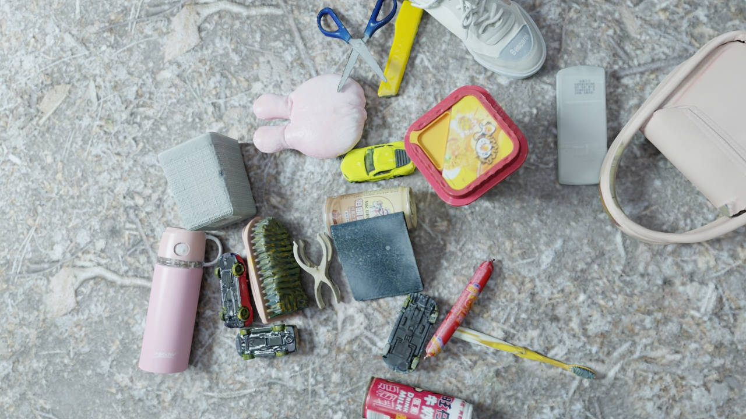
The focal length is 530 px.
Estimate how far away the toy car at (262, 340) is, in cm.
73.2
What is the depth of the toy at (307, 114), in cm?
73.5
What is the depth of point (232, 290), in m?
0.73
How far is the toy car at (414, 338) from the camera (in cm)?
69.0
